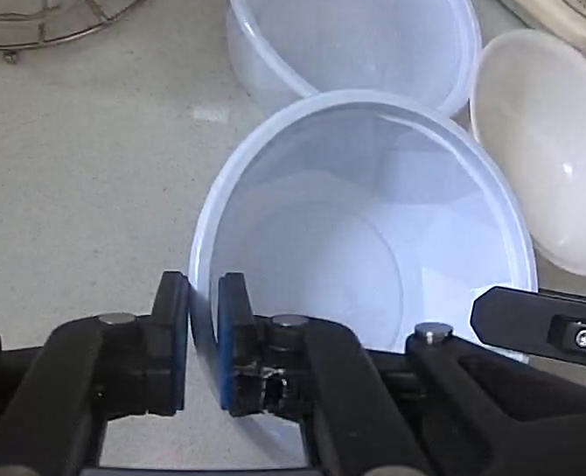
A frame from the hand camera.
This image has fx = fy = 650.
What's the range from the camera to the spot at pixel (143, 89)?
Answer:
About 0.258 meters.
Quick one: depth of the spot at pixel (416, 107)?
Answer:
Estimated at 0.197 meters.
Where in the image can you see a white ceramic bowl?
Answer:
(560, 147)
